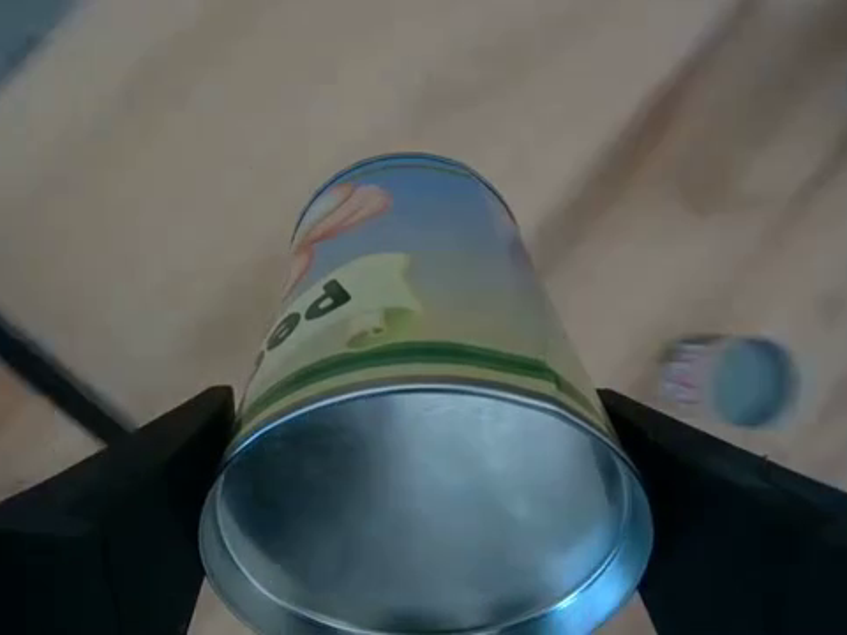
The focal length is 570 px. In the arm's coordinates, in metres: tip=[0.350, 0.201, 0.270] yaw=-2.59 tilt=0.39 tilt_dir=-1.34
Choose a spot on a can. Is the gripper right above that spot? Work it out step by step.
Can: at (419, 443)
Where the gripper would land: (421, 423)
Error right in the image ≈ -0.005 m
Error up in the image ≈ 0.000 m
Image right, in the arm's axes = (cos(yaw), sin(yaw)) = (cos(-2.59), sin(-2.59)) = (-0.852, -0.524)
Image up, in the arm's axes = (-sin(yaw), cos(yaw)) = (0.524, -0.852)
Move = error right × image right + error up × image up = -0.005 × (-0.852, -0.524) + 0.000 × (0.524, -0.852) = (0.004, 0.003) m
New position = tip + move = (0.350, 0.201) + (0.004, 0.003) = (0.354, 0.204) m
Distance to move = √(0.004² + 0.003²) = 0.005 m
Lined up (within 0.02 m)? 0.005 < 0.02, so yes
